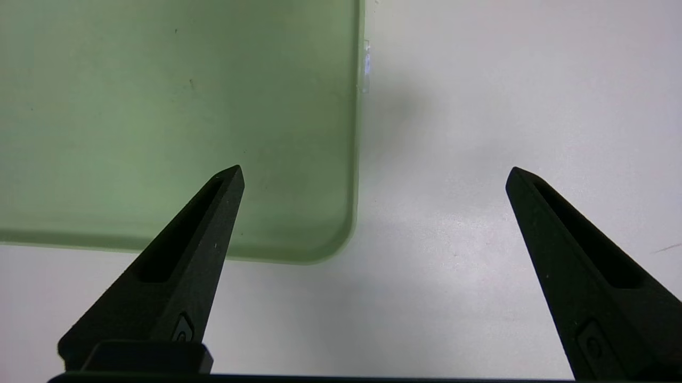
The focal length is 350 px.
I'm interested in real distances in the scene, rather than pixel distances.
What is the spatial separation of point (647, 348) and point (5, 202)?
353 millimetres

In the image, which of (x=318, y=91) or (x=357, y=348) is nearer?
(x=318, y=91)

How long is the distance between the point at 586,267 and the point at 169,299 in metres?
0.096

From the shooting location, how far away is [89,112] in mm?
233

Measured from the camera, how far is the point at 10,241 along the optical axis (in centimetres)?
24.9

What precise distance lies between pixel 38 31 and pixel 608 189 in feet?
1.256

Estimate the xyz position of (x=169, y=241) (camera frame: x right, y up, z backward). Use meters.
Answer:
(-0.046, -0.012, -0.090)

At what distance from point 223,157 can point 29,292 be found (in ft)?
0.618

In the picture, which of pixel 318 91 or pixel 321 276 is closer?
pixel 318 91

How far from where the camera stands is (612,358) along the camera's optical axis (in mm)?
73

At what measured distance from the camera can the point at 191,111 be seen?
22.8 centimetres

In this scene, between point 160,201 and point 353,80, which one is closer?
point 353,80

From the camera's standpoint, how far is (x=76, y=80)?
23.0 cm

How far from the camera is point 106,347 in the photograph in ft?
0.198

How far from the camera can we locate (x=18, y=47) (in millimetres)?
229

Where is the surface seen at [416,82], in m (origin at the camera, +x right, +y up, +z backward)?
(0.046, 0.071, -0.217)

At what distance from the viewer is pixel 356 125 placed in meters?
0.222

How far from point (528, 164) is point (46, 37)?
325 millimetres

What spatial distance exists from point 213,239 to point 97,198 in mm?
197

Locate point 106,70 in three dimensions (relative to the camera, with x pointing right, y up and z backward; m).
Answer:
(-0.157, 0.083, -0.228)

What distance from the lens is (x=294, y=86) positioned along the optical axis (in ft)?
0.726
